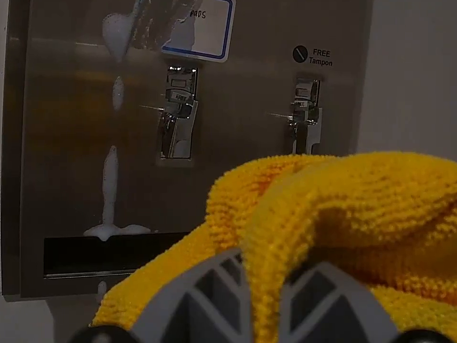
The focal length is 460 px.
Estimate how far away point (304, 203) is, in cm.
9.2
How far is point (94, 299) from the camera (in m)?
0.445
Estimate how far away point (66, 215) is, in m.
0.374
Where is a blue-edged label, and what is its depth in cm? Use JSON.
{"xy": [205, 26], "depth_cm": 40.0}
